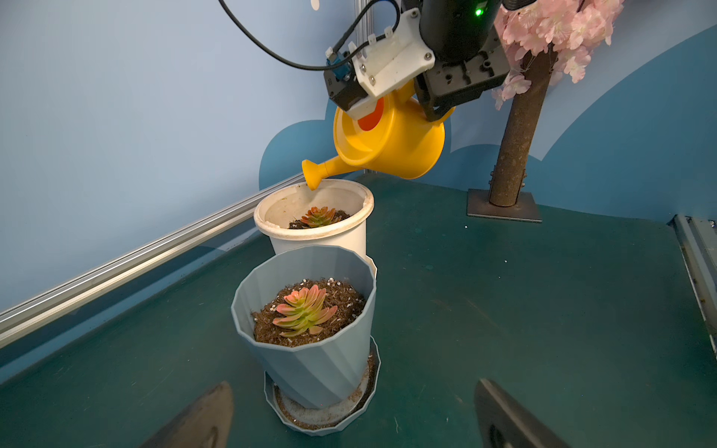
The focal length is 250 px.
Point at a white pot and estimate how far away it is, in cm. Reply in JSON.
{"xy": [285, 206], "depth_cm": 39.1}
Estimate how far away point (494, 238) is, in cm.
48.9
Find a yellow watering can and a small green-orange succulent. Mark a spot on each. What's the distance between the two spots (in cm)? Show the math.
Yellow watering can: at (392, 142), depth ≈ 27.0 cm
Small green-orange succulent: at (302, 310), depth ≈ 24.7 cm
Gap across the image ≈ 18.7 cm
Depth gap = 27.0 - 24.7 = 2.3 cm
Distance = √(gap across the image² + depth gap²) = √(18.7² + 2.3²) = 18.8 cm
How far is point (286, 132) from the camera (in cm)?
57.1
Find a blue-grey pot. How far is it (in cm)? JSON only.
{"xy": [317, 372], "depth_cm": 20.1}
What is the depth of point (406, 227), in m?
0.54
